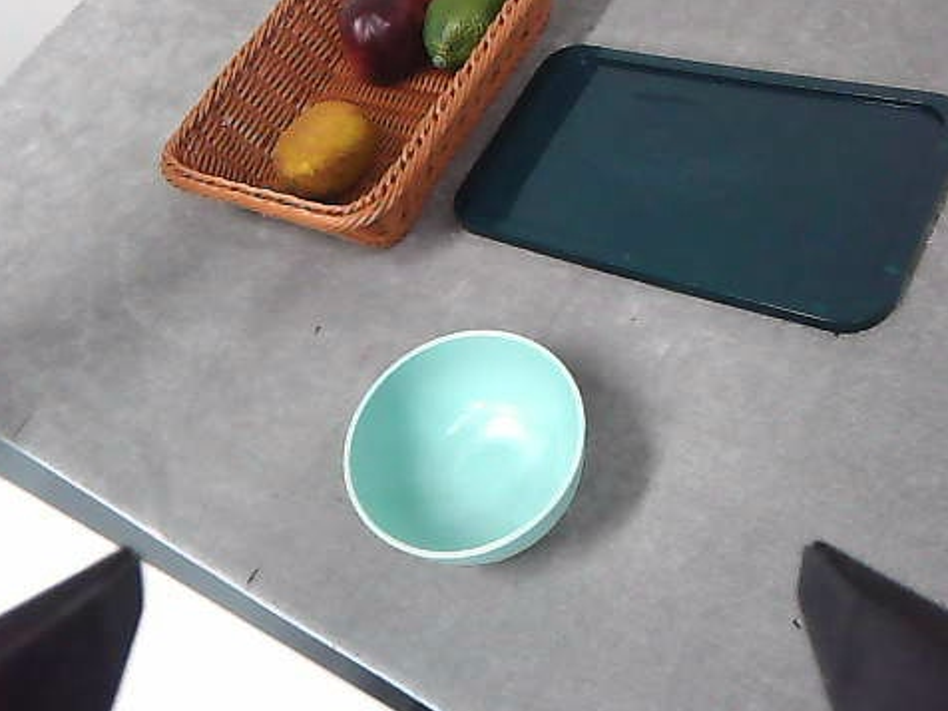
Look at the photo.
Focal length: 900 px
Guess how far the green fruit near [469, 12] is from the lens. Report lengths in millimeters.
The depth is 586 millimeters.
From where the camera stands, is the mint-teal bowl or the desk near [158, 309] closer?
Pretty sure it's the mint-teal bowl.
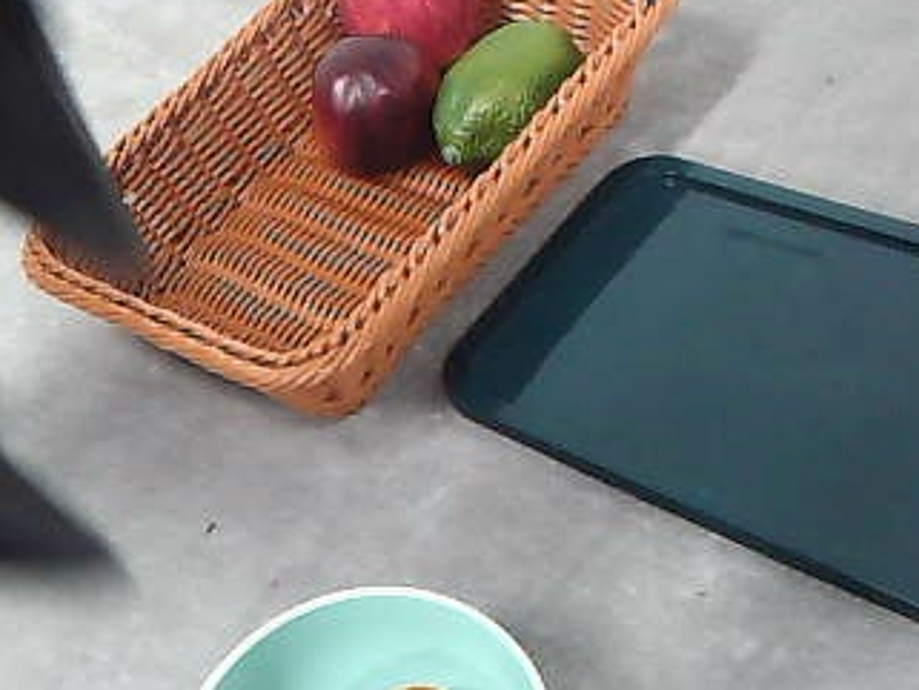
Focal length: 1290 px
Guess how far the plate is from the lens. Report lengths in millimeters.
The depth is 477 millimeters.
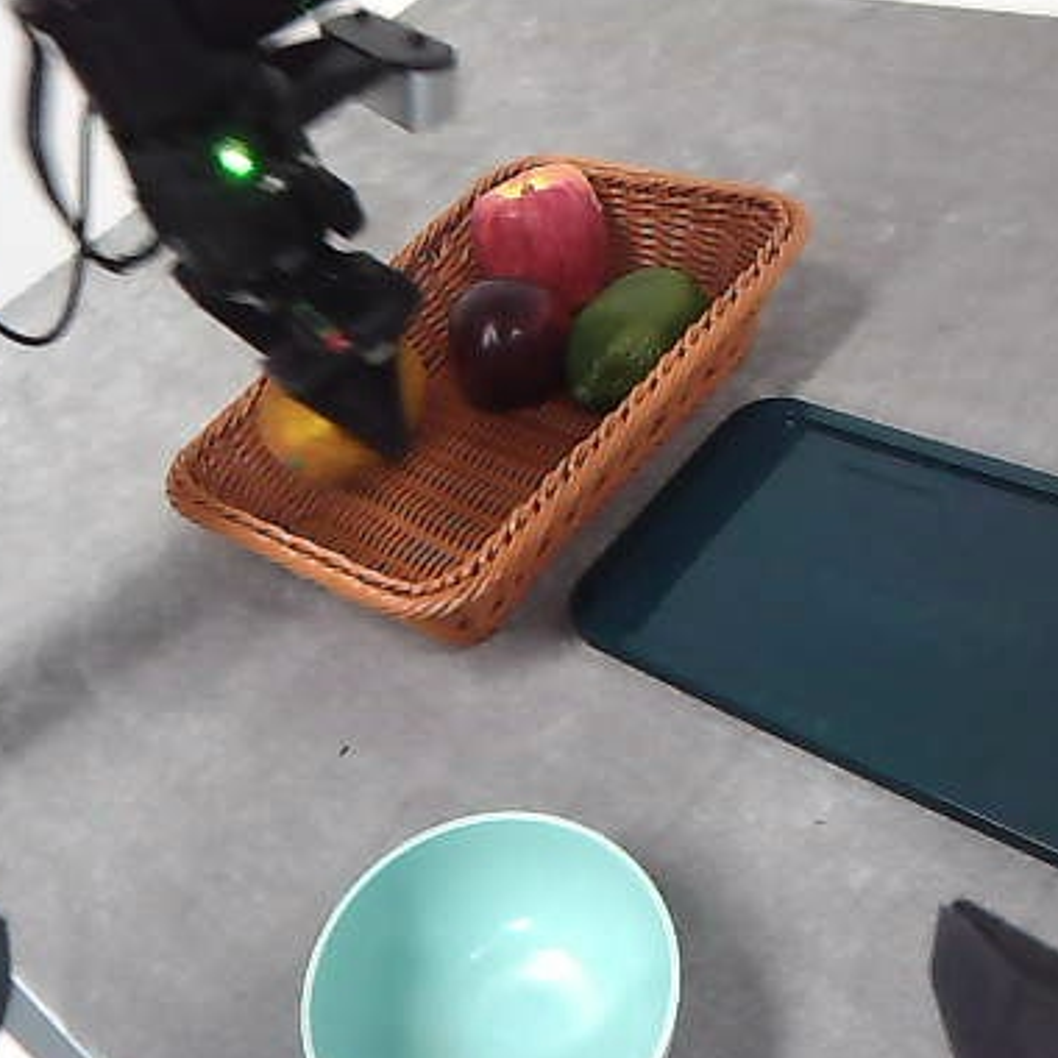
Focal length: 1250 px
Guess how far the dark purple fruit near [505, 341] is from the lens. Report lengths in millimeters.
The depth is 589 millimeters.
